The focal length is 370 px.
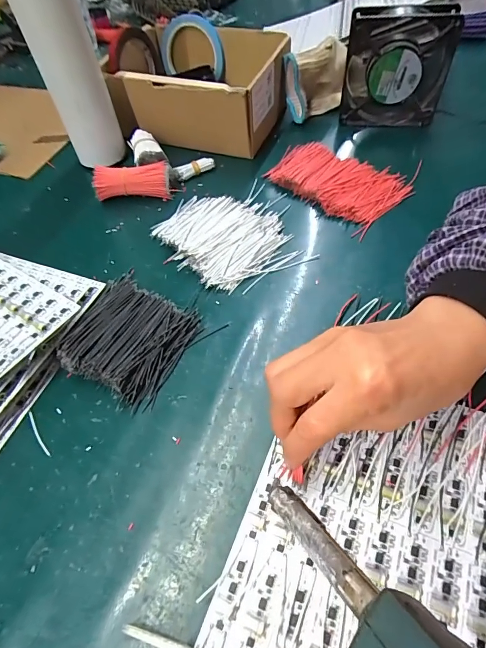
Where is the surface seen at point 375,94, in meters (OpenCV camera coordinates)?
(0.167, -0.290, 0.464)

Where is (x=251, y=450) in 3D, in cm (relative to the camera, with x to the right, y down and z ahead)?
(0.6, 8.9, 25.9)

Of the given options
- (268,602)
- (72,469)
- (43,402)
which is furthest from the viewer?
(43,402)

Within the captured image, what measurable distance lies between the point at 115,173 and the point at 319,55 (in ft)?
1.00

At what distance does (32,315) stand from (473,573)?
344 mm

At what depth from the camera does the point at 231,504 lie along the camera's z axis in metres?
0.24

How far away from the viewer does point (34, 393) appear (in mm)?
294

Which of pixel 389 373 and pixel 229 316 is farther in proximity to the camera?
pixel 229 316

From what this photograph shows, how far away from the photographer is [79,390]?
0.968ft

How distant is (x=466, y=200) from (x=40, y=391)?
1.270 feet

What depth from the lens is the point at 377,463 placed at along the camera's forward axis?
24.0 centimetres

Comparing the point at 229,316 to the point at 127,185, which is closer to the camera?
the point at 229,316

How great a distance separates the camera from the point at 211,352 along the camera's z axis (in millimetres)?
309

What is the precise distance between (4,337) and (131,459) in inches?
5.46

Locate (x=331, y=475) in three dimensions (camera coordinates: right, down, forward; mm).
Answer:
(57, 98, 238)

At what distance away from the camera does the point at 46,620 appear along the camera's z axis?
0.21m

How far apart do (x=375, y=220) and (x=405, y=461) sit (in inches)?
9.75

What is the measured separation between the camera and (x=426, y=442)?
9.76 inches

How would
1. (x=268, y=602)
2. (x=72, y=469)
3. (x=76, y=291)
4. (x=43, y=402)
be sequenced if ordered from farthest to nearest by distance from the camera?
(x=76, y=291) → (x=43, y=402) → (x=72, y=469) → (x=268, y=602)

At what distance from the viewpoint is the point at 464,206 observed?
0.31 metres

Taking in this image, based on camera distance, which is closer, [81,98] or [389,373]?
[389,373]

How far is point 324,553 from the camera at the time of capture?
0.16 meters

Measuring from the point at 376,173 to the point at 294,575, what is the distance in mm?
396
